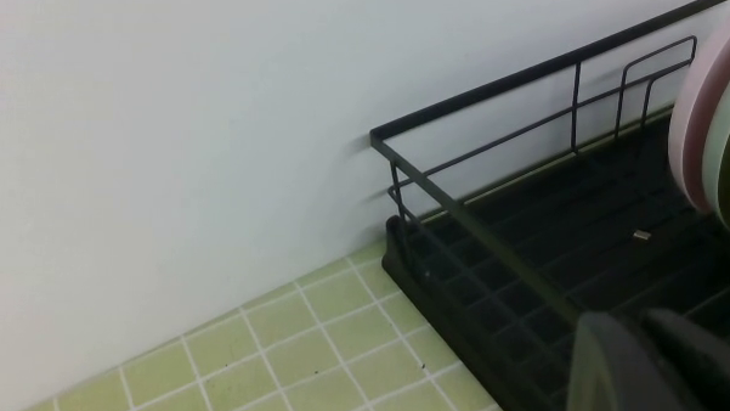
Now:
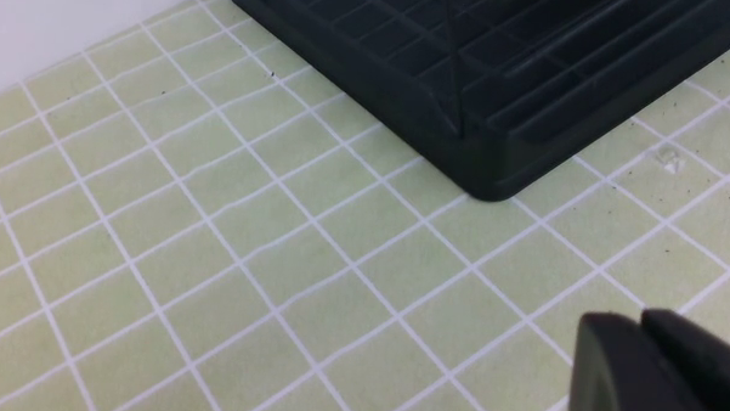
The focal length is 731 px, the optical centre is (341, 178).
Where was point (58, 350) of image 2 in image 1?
out of view
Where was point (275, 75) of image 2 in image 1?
[425, 369]
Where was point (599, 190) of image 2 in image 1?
out of view
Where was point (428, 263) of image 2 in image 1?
out of view
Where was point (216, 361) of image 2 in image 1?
out of view
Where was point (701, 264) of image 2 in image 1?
out of view
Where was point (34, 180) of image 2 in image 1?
out of view
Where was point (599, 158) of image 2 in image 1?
out of view
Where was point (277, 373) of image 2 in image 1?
out of view
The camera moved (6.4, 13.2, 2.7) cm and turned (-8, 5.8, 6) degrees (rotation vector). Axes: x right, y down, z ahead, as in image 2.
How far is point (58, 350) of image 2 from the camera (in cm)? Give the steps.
Match in image 1: out of view, so can't triangulate
Depth ≈ 38.2 cm
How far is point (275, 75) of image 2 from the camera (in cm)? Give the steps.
Match in image 1: (425, 369)
Lens distortion: small
Corrected for the turn = (425, 369) rotated by (8, -5.8, -6) degrees = (363, 257)
Shift in y = 257 - 75 = 182 px
Pixels from centre = 257 - 178 = 79 px
Depth = (focal length × move down - pixels from centre × move ahead) / shift = (731 × 13.2 - 79 × 2.7) / 182 = (9649.2 - 213.3) / 182 = 9435.9 / 182 = 51.8 cm
